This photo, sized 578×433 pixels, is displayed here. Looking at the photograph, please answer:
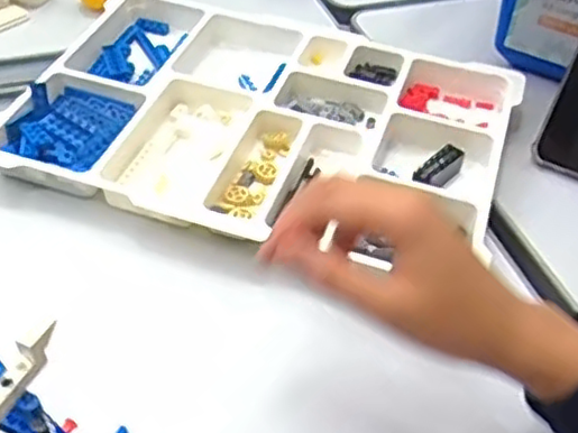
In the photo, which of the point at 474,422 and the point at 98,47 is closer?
the point at 474,422

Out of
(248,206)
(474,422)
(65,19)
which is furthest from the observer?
(65,19)

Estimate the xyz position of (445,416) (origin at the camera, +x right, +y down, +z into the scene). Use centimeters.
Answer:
(9.3, 12.0, 44.8)

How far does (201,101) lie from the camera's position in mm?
608

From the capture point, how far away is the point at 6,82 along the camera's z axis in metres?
0.654

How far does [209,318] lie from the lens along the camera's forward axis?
1.578 ft

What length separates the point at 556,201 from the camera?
0.579m

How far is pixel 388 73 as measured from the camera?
65.6 centimetres

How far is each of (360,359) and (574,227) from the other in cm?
22.0

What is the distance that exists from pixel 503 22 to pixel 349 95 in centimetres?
16.3

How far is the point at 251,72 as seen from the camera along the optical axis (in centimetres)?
66.5

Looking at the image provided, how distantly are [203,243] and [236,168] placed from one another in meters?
0.072

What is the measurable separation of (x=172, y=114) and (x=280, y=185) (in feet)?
0.399

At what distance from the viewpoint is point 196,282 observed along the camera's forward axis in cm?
50.0

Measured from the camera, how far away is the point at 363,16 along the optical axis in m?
0.757

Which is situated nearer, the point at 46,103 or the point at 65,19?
the point at 46,103

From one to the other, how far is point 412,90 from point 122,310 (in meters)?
0.309

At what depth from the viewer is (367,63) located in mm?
658

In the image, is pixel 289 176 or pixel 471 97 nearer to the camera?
pixel 289 176

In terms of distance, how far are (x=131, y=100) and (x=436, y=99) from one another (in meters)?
0.259

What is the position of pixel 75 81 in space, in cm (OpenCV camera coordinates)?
(-17.4, -11.0, 60.0)

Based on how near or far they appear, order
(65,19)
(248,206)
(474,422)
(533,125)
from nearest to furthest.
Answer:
(474,422) → (248,206) → (533,125) → (65,19)

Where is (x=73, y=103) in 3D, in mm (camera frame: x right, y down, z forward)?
(-173, -90, 588)
